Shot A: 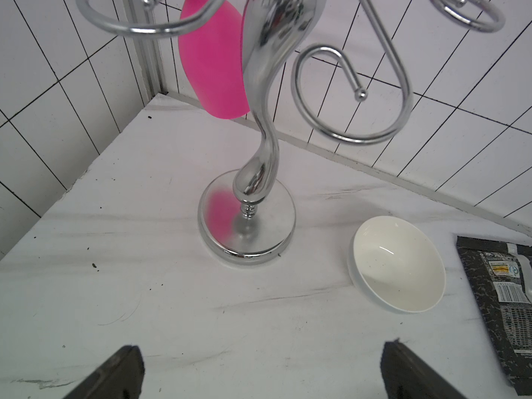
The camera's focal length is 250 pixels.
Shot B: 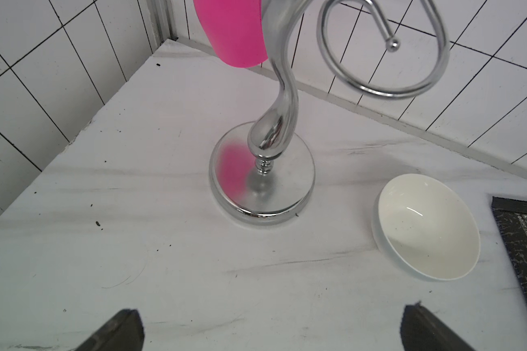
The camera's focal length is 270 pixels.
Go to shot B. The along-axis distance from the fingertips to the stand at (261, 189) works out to 244 millimeters.
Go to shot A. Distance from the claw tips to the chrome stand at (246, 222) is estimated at 273 millimeters.
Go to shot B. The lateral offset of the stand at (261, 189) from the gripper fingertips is 3 millimeters left.
